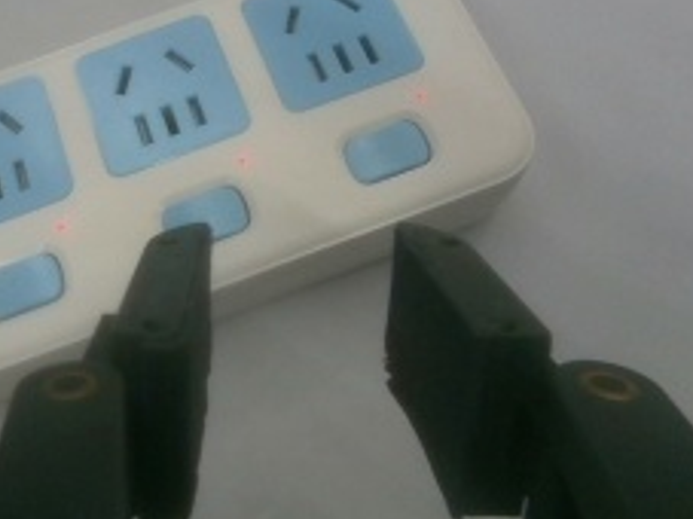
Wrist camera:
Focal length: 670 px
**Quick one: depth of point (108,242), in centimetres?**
~13.7 cm

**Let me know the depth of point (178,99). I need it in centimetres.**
~14.6 cm

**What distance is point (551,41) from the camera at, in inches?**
~7.5 in

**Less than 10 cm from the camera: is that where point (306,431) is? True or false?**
false

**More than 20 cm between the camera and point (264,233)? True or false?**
false

